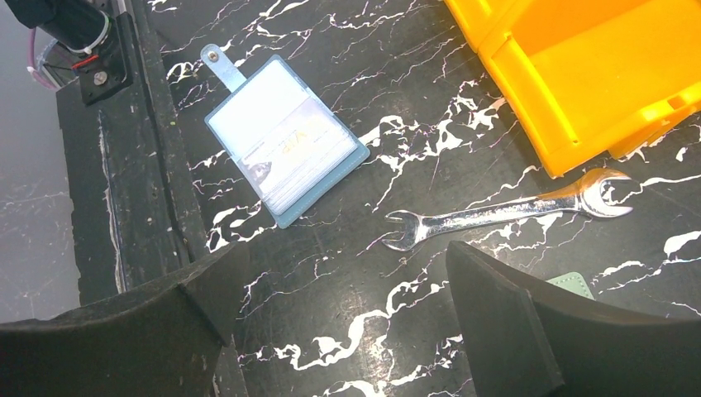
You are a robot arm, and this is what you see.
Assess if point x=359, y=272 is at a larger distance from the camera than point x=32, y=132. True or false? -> False
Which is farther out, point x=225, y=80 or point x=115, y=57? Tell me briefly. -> Checking point x=225, y=80 against point x=115, y=57, the farther from the camera turns out to be point x=115, y=57.
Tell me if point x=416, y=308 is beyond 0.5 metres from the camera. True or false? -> False
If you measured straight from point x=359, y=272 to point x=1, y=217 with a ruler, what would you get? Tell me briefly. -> Point x=359, y=272 and point x=1, y=217 are 0.457 metres apart.
